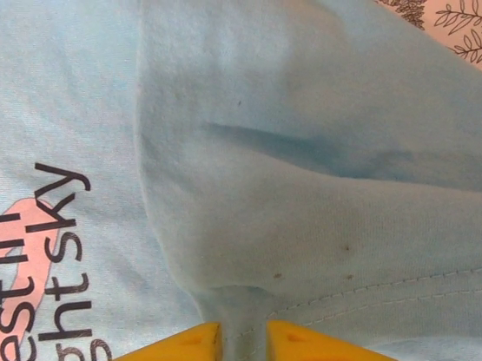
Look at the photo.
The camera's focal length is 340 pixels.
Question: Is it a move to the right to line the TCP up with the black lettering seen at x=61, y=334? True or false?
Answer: False

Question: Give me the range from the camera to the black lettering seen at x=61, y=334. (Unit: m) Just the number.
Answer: 0.118

